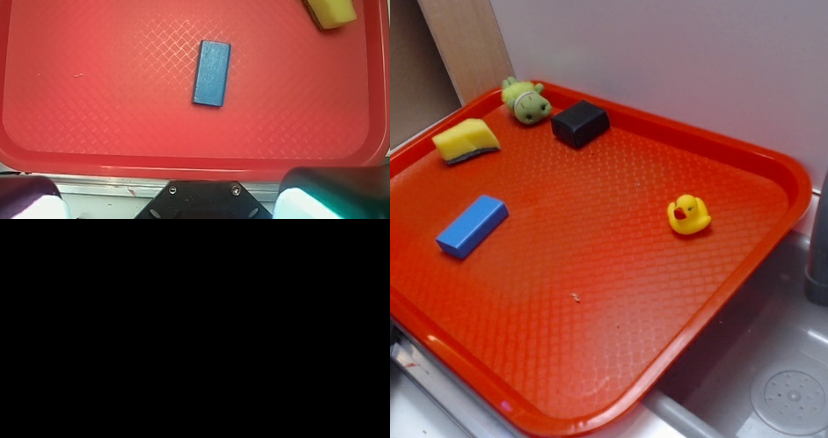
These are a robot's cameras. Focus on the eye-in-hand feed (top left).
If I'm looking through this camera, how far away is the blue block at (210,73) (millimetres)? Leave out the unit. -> 269
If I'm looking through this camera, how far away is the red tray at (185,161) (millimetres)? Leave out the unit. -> 272
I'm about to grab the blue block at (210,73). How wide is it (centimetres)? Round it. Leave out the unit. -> 3
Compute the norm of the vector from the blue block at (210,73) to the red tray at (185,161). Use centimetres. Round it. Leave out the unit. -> 9
